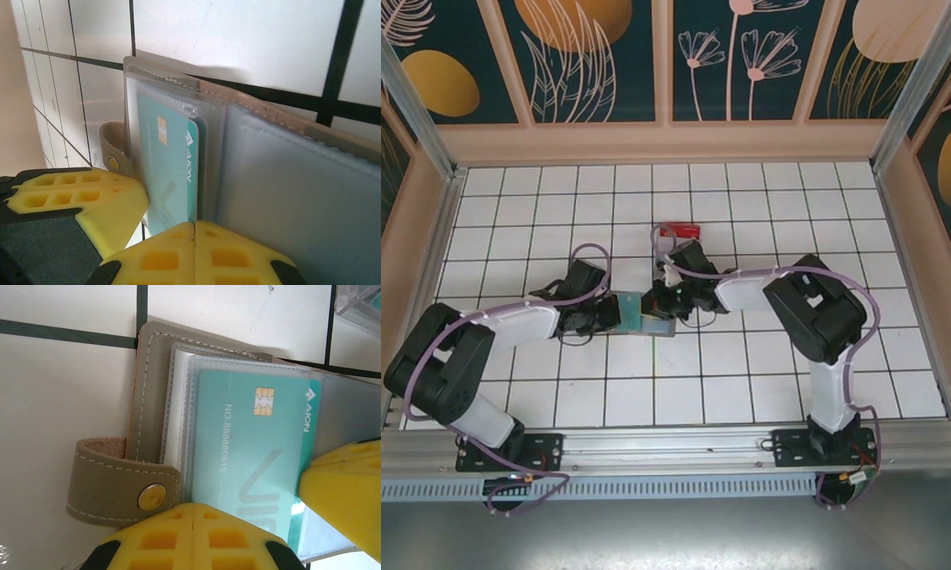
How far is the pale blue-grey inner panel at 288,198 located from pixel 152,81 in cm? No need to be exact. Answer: 7
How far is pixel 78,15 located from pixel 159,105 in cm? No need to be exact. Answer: 13
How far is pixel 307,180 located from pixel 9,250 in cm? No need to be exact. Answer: 12
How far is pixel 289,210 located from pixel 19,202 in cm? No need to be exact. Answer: 12
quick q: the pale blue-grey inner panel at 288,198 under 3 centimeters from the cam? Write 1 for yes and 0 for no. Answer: 0
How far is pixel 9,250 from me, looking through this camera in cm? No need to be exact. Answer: 10
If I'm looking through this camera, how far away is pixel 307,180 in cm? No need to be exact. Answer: 6
